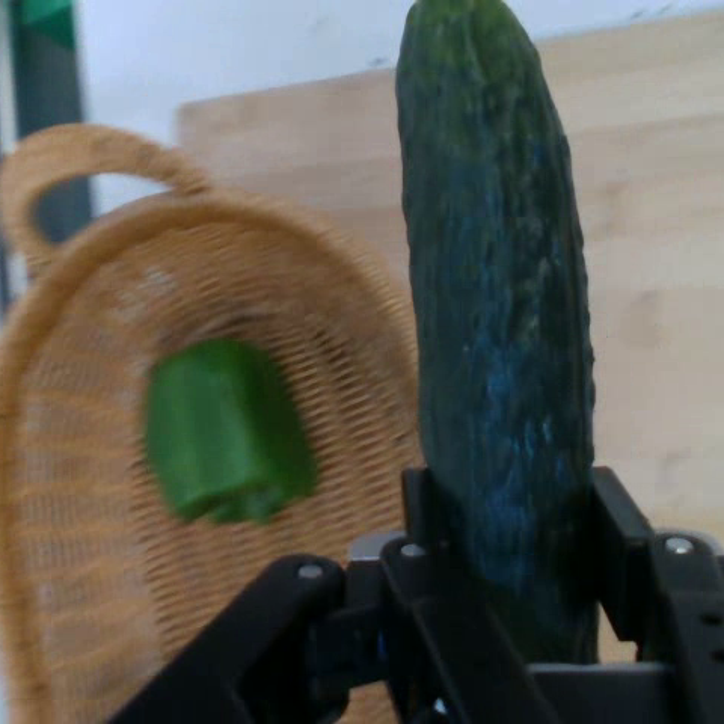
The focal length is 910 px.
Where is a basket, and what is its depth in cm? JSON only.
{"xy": [56, 496], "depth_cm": 48.8}
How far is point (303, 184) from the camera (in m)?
0.465
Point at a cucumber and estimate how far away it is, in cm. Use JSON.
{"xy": [500, 303], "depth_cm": 15.2}
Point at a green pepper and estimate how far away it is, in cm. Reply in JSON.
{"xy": [225, 429], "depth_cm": 39.5}
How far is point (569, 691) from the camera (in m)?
0.106
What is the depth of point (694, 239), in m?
0.375
